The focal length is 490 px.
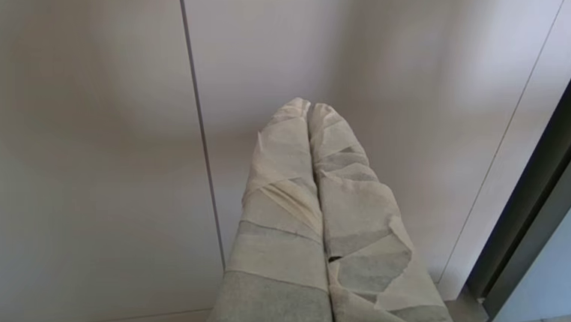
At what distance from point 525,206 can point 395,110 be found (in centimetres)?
39.8

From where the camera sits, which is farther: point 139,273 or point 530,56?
point 139,273

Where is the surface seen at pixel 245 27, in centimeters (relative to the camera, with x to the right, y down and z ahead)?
(-4.8, -15.4, 56.4)

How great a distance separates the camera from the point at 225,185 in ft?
2.491

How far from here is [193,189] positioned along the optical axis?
0.755 metres

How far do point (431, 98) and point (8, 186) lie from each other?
603mm

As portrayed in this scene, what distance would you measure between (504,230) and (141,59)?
31.32 inches

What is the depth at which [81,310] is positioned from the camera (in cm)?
95.2

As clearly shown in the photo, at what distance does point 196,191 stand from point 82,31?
12.04 inches

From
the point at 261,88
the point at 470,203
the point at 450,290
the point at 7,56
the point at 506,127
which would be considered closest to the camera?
the point at 7,56

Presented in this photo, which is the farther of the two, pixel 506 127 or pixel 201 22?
pixel 506 127

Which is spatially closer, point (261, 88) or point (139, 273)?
point (261, 88)

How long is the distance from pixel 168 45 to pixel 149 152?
17.8 centimetres

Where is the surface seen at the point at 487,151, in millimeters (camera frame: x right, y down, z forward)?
(321, -15, 809)

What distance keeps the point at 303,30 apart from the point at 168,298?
64.0 cm

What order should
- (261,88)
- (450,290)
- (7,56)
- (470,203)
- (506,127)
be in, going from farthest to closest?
(450,290) > (470,203) > (506,127) > (261,88) > (7,56)

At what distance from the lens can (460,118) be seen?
0.739m

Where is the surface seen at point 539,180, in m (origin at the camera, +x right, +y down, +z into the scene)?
(0.440, 0.033, 0.882)

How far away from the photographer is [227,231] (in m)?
0.844

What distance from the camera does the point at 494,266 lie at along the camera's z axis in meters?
1.072

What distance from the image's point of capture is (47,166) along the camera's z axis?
664 millimetres

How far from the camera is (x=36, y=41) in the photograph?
1.731ft

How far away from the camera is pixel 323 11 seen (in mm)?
567
